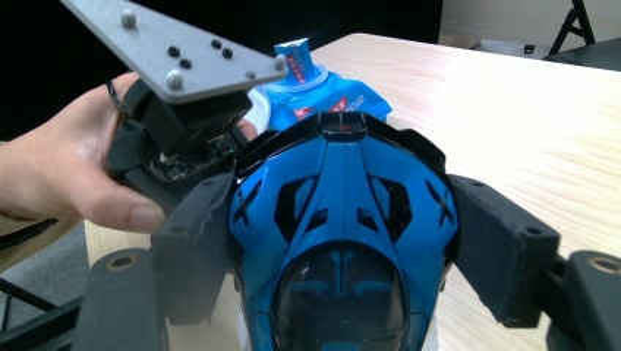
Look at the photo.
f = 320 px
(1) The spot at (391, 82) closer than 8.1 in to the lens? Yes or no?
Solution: No
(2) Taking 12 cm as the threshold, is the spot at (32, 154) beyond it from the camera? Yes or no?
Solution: Yes
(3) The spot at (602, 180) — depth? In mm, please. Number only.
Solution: 262
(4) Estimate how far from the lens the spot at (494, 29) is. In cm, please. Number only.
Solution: 188.7
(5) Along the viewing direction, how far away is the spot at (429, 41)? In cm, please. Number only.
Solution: 139.2
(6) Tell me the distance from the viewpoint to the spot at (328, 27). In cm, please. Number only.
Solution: 100.8
